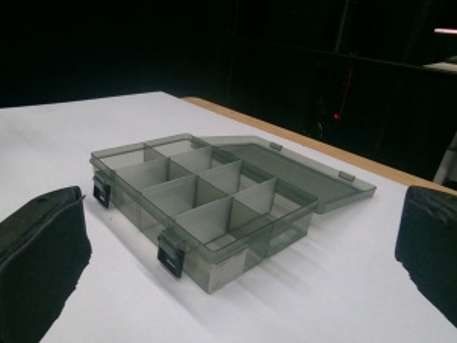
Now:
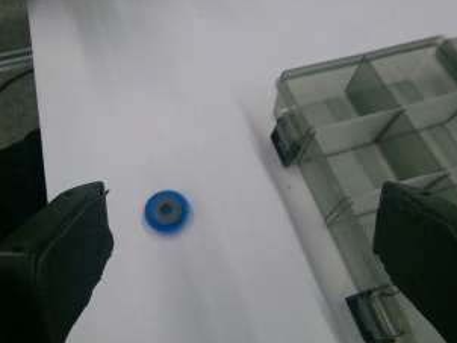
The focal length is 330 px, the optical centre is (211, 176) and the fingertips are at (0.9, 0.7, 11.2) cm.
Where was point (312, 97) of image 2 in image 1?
[120, 165]
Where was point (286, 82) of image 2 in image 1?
[97, 156]
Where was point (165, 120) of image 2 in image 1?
[8, 200]
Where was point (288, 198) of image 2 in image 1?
[111, 225]
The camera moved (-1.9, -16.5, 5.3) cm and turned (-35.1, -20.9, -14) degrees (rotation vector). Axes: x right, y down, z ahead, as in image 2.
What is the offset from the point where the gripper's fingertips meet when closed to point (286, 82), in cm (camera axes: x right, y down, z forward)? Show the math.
In image 1: (97, 156)
Lens distortion: small
With the camera's turn undone = (97, 156) rotated by (35.1, 20.9, 14) degrees = (250, -99)
Shift in y = -99 - 82 = -181 px
Pixels from centre = -99 - 176 = -275 px
Depth = (focal length * move down - pixels from centre * move ahead) / shift = (330 * (-16.5) - (-275) * 5.3) / (-181) = (-5445 - (-1457.5)) / (-181) = -3987.5 / (-181) = 22.0 cm
Right of the camera = (x - centre x) * depth / focal length = (286 - 211) * 22.0 / 330 = 5.0 cm
Down from the camera = (y - centre y) * depth / focal length = (82 - 176) * 22.0 / 330 = -6.3 cm
From the fingertips = (right, down, depth) - fingertips = (5.0, -6.3, 22.0) - (0.9, 0.7, 11.2) = (4.1, -7.0, 10.8) cm
If I closed now, would that point be between the fingertips? no
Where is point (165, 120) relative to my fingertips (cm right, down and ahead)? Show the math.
In image 1: (8, 200)
Lens distortion: small
With the camera's turn undone = (8, 200) rotated by (35.1, 20.9, 14) degrees = (155, -50)
Shift in y = -50 - 120 = -170 px
Pixels from centre = -50 - 176 = -226 px
Depth = (focal length * move down - pixels from centre * move ahead) / shift = (330 * (-16.5) - (-226) * 5.3) / (-170) = (-5445 - (-1197.8)) / (-170) = -4247.2 / (-170) = 25.0 cm
Right of the camera = (x - centre x) * depth / focal length = (165 - 211) * 25.0 / 330 = -3.5 cm
Down from the camera = (y - centre y) * depth / focal length = (120 - 176) * 25.0 / 330 = -4.2 cm
From the fingertips = (right, down, depth) - fingertips = (-3.5, -4.2, 25.0) - (0.9, 0.7, 11.2) = (-4.4, -4.9, 13.8) cm
If I closed now, would that point be between the fingertips? no
